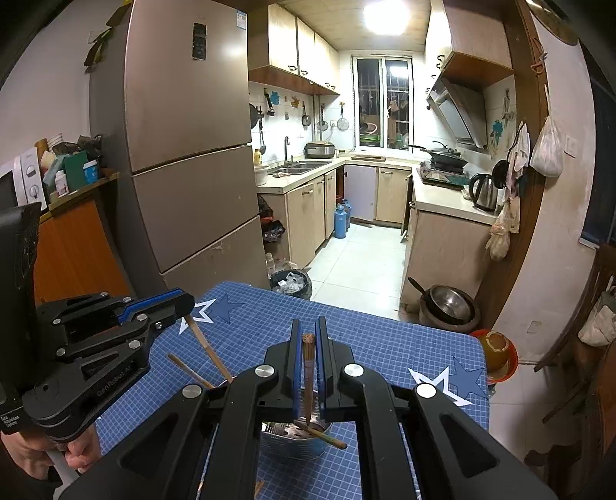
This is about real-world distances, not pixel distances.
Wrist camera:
Say how far point (355, 373) is from point (305, 151).
2.95 m or so.
Distance from camera to point (305, 151): does it exceed 6 m?
No
I'd like the distance from the camera to point (447, 157).
1.40 m from the camera.
depth from camera for point (467, 90)
Roughly 1.08 m from the viewpoint.
Report the depth value at point (480, 167).
I'd estimate 1.37 m.
Depth comparison between point (355, 373) and point (340, 335): which is farther?
Looks like point (340, 335).
Tell me how far into the scene point (377, 170) sits, measured from the camera.
It's roughly 2.43 m from the lens.
How far off is point (467, 90) from point (377, 170)?
Around 1.42 m.
